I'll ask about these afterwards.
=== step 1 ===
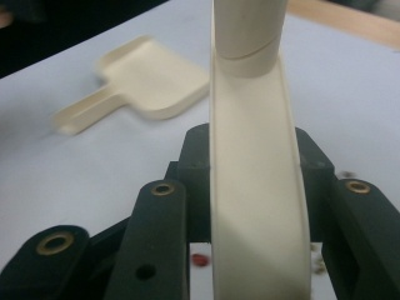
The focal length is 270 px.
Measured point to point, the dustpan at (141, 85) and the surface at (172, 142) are 0.12 m apart.
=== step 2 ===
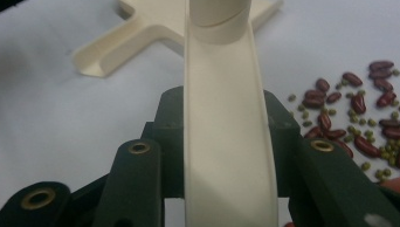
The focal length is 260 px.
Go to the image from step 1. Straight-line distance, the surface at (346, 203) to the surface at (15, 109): 0.44 m.
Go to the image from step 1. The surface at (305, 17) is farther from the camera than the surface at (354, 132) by 0.18 m.
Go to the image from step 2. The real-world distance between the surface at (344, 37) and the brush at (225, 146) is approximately 0.20 m.
